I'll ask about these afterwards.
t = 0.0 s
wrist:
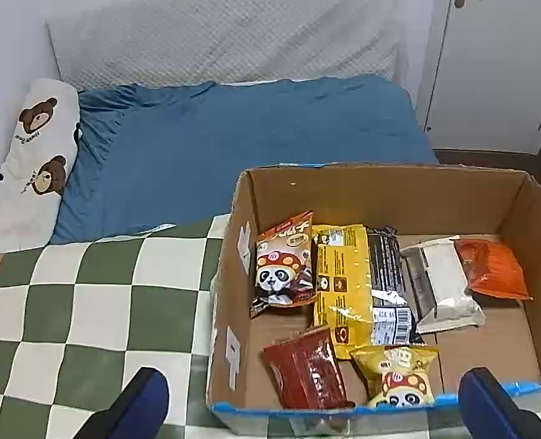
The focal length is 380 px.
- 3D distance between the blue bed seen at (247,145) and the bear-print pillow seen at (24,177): 0.78 meters
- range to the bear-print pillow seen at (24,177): 1.10 meters
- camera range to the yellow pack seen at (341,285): 0.38 meters
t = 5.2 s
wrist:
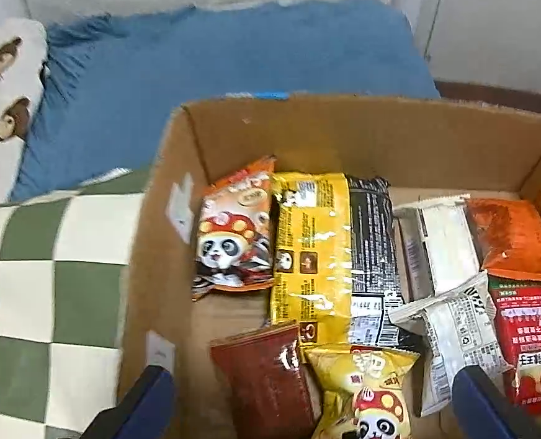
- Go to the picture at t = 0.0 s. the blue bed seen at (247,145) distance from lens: 1.24 meters
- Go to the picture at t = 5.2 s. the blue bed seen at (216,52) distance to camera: 1.14 meters
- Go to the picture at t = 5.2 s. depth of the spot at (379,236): 0.30 meters
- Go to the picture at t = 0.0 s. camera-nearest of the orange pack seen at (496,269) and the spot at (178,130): the orange pack seen at (496,269)
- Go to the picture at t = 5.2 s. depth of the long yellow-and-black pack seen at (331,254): 0.29 meters
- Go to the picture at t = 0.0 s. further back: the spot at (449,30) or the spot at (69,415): the spot at (449,30)
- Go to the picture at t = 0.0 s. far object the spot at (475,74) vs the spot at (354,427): the spot at (475,74)
